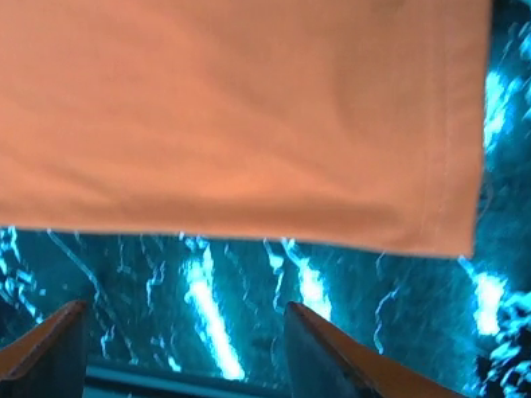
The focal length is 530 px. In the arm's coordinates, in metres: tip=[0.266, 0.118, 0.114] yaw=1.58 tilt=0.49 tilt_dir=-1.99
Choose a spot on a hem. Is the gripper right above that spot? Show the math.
Hem: pixel (453, 156)
Going straight down, the gripper lands at: (291, 151)
Gap right in the picture ≈ 0.061 m
Gap up in the picture ≈ 0.011 m
Picture right, in the arm's axes = (cos(yaw), sin(yaw)) = (cos(1.58), sin(1.58)) = (-0.009, 1.000)
Picture up, in the arm's axes = (-sin(yaw), cos(yaw)) = (-1.000, -0.009)
Move = gap right × picture right + gap up × picture up = 0.061 × (-0.009, 1.000) + 0.011 × (-1.000, -0.009) = (-0.012, 0.061) m
Goal = tip + move = (0.266, 0.118) + (-0.012, 0.061) = (0.254, 0.179) m
Length of the move = √((-0.012)² + 0.061²) = 0.062 m
Lined up (within 0.02 m)? 0.062 ≥ 0.02, so no
